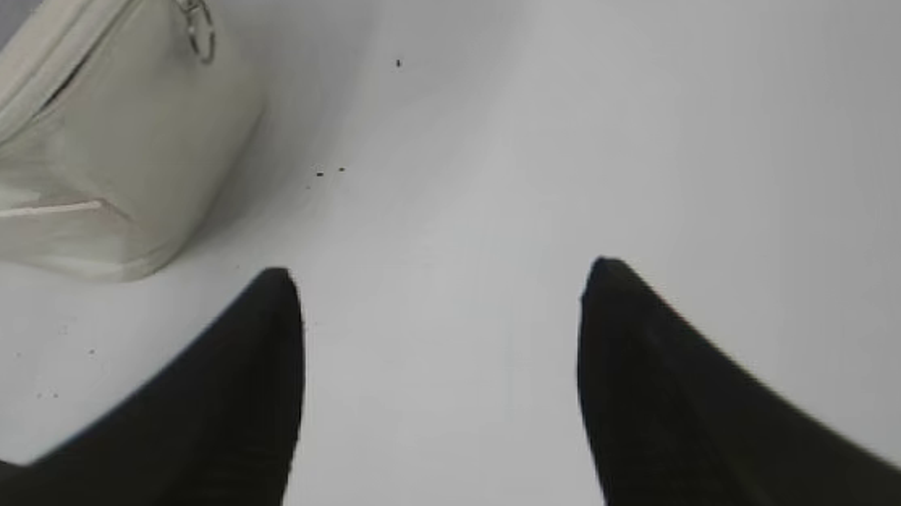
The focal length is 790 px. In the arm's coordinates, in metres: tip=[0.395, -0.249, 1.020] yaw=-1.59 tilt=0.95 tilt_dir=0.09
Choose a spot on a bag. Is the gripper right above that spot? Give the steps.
Bag: at (75, 113)
Where the gripper would land: (516, 504)
Offset right in the picture ≈ -0.147 m
Offset up in the picture ≈ 0.123 m
Picture right, in the arm's axes = (cos(yaw), sin(yaw)) = (cos(-1.59), sin(-1.59)) = (-0.019, -1.000)
Picture up, in the arm's axes = (-sin(yaw), cos(yaw)) = (1.000, -0.019)
Move = offset right * picture right + offset up * picture up = -0.147 * (-0.019, -1.000) + 0.123 * (1.000, -0.019) = (0.126, 0.145) m
New position = tip + move = (0.395, -0.249) + (0.126, 0.145) = (0.521, -0.104) m
Length of the move = sqrt(0.126^2 + 0.145^2) = 0.192 m
Lined up (within 0.02 m)? 0.192 >= 0.02, so no
